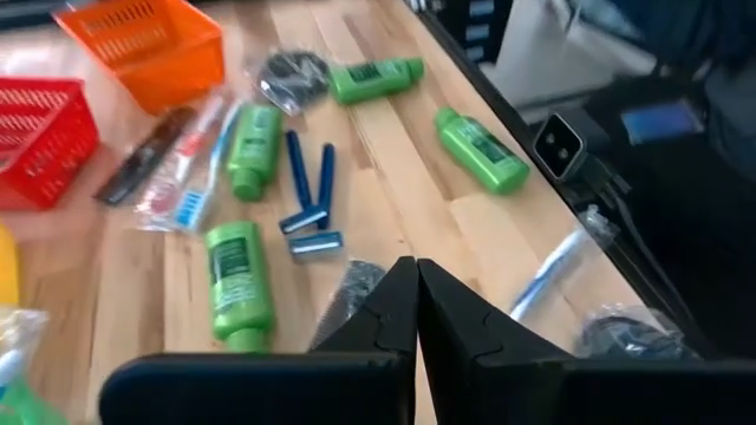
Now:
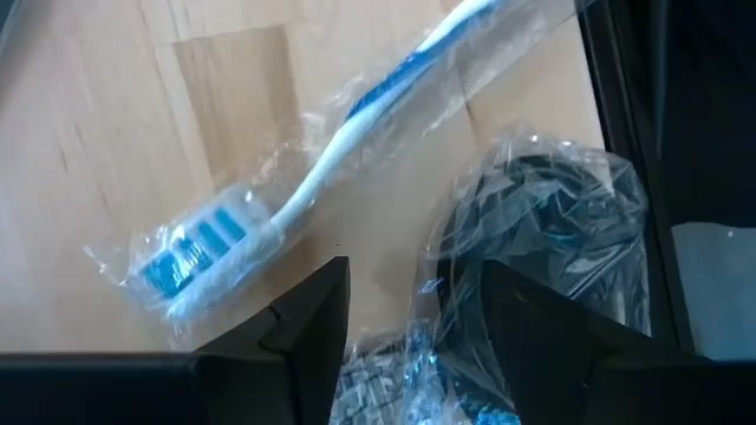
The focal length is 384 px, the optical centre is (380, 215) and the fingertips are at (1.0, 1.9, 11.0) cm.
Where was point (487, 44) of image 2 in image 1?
[565, 272]
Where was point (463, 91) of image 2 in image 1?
[561, 292]
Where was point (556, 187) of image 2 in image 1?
[626, 326]
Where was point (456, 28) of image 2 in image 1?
[551, 266]
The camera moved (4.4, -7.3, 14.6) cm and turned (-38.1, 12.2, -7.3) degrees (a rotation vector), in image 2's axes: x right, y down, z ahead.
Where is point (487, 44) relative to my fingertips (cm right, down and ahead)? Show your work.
Match in image 1: (565, 272)
Lens distortion: small, but the shift is too small to rely on once the turn is undone
Depth by eye: about 12.2 cm
Right of the camera = (x - centre x) * depth / focal length = (487 - 380) * 12.2 / 384 = 3.4 cm
Down from the camera = (y - centre y) * depth / focal length = (44 - 215) * 12.2 / 384 = -5.4 cm
Offset = (right, down, depth) - fingertips = (3.4, -5.4, 12.2) - (1.0, 1.9, 11.0) = (2.4, -7.3, 1.2) cm
Between the fingers? no
